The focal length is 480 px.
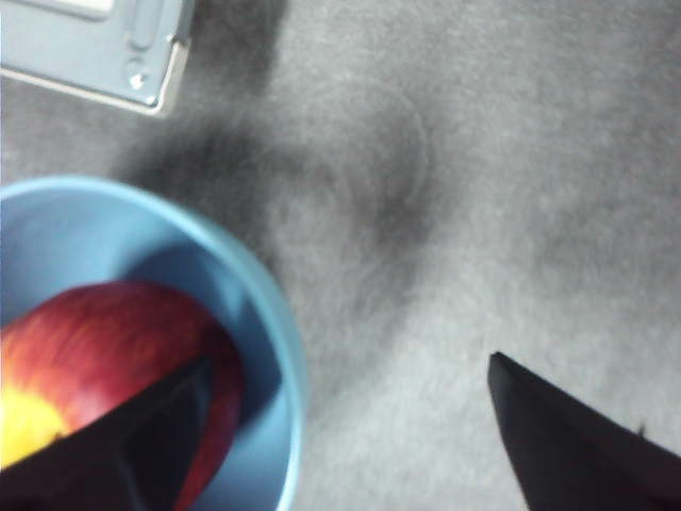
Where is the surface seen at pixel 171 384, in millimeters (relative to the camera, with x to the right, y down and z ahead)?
(-38, 28, 103)

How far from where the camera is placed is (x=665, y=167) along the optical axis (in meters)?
0.146

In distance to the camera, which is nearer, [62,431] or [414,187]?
[62,431]

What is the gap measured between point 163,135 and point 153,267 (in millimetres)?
48

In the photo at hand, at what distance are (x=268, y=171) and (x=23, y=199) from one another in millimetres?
72

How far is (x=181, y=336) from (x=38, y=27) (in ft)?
0.308

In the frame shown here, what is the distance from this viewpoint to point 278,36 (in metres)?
0.162

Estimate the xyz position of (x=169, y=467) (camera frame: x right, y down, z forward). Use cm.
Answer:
(-3.7, 4.4, 10.0)

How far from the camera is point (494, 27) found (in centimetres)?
15.0

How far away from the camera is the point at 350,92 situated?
0.525 feet

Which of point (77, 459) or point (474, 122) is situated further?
point (474, 122)

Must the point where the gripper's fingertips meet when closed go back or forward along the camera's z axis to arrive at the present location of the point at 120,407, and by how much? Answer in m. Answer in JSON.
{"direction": "back", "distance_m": 0.029}

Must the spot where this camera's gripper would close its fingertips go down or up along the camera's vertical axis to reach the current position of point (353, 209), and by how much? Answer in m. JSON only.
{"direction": "up", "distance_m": 0.045}

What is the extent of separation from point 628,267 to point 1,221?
0.186 meters

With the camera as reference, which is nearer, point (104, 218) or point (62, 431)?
point (62, 431)

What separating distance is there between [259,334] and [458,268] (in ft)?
0.225

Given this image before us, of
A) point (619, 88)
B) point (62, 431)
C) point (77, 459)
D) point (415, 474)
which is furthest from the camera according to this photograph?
point (415, 474)

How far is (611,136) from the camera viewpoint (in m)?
0.148

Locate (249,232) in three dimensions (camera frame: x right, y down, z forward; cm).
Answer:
(-3.5, -0.8, 17.1)

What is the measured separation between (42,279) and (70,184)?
0.062 m

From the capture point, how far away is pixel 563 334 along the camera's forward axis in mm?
156

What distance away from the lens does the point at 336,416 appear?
0.172 m

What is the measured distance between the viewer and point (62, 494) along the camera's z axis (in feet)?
0.224

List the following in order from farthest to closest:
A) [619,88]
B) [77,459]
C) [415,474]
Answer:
1. [415,474]
2. [619,88]
3. [77,459]

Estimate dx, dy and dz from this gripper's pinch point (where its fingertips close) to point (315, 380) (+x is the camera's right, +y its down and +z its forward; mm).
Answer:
(-13, 16, 49)

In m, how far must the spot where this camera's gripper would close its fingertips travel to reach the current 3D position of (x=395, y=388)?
0.050

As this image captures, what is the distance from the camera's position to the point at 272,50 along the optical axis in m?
0.163
